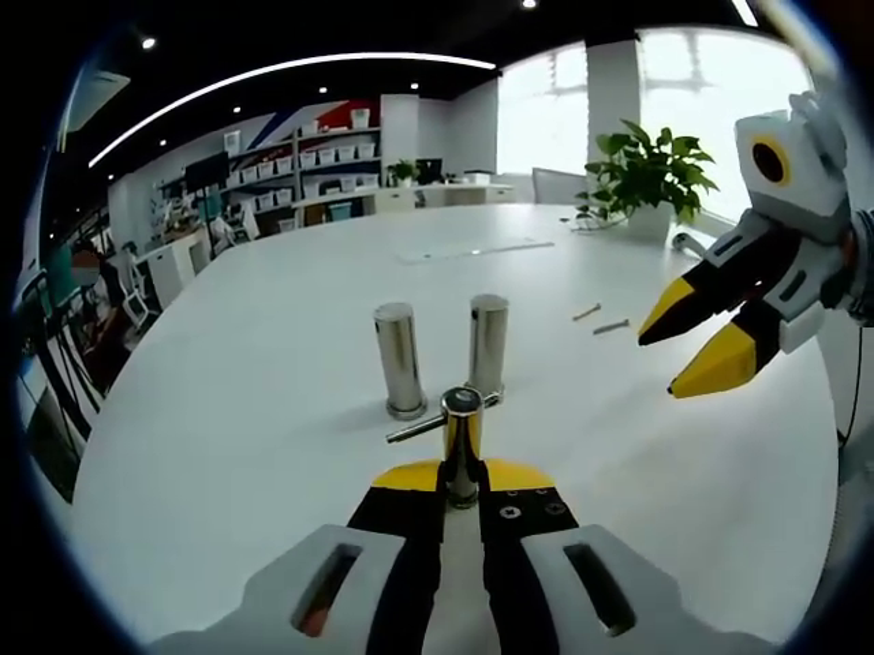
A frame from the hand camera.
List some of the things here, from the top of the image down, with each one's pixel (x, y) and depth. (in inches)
1. white storage bin: [359, 118]; 148.3 in
2. white storage bin: [365, 150]; 159.6 in
3. white storage bin: [347, 153]; 155.0 in
4. white storage bin: [327, 156]; 149.8 in
5. white storage bin: [283, 164]; 139.6 in
6. green potted plant: [404, 172]; 112.1 in
7. green potted plant: [643, 179]; 22.1 in
8. white storage bin: [368, 180]; 169.5 in
9. office chair: [551, 186]; 57.3 in
10. silver metal cylinder: [489, 313]; 5.5 in
11. silver metal cylinder: [395, 330]; 5.3 in
12. silver metal cylinder: [462, 408]; 3.5 in

